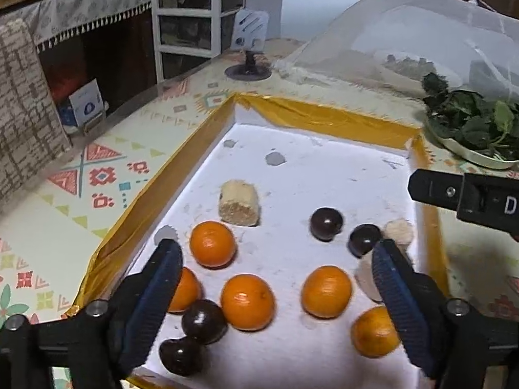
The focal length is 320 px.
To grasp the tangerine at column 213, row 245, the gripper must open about 1.3 inches.
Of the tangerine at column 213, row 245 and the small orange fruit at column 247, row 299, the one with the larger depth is the tangerine.
